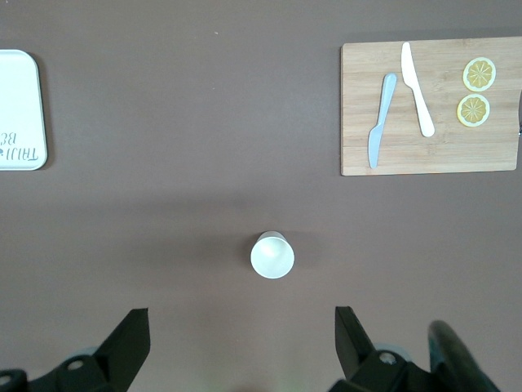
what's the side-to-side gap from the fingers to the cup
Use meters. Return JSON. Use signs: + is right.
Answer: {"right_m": 0.033}
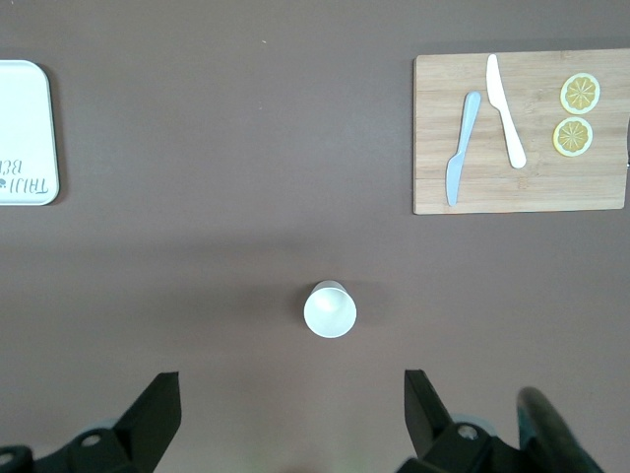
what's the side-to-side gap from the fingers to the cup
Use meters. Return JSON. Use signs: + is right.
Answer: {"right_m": 0.033}
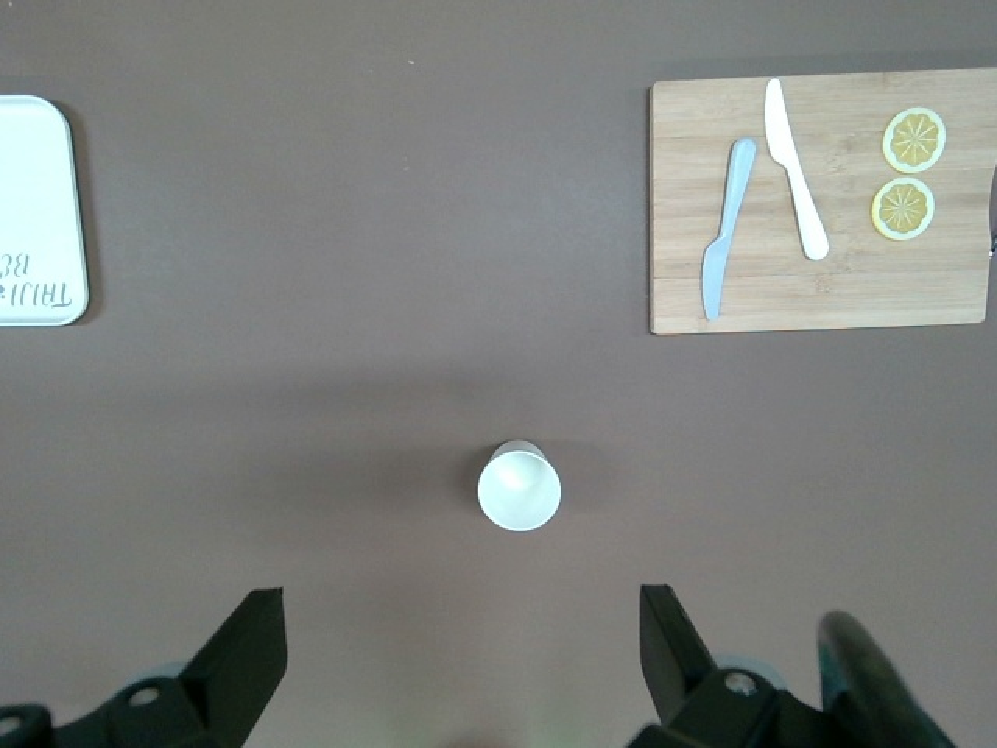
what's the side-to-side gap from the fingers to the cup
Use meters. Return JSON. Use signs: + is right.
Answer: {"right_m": 0.030}
